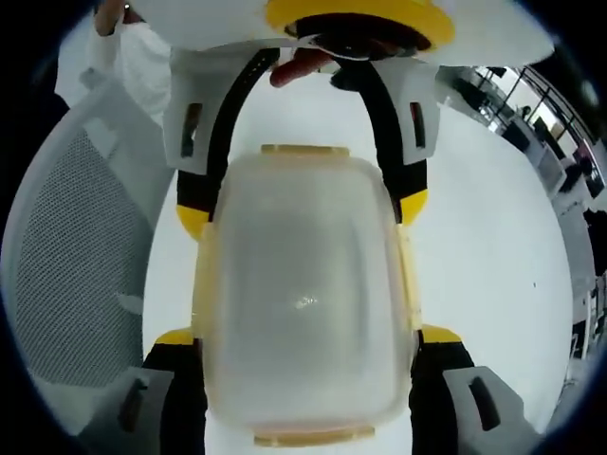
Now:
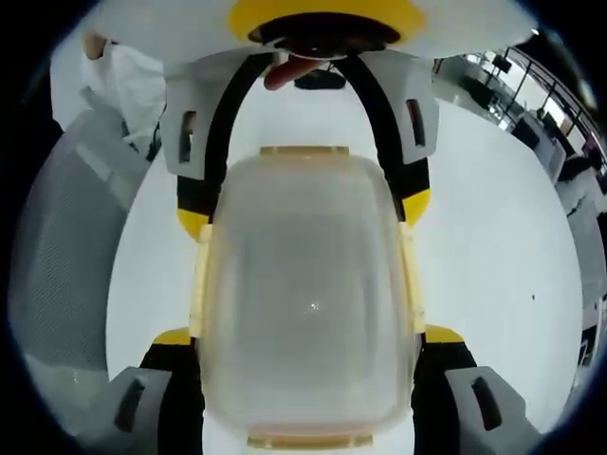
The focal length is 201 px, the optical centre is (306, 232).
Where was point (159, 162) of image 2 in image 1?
hidden
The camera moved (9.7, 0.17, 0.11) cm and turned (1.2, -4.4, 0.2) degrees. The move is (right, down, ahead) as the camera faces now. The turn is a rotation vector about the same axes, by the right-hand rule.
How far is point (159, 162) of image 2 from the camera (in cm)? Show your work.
Match in image 1: hidden, so can't triangulate
Depth by eye ≈ 22.8 cm
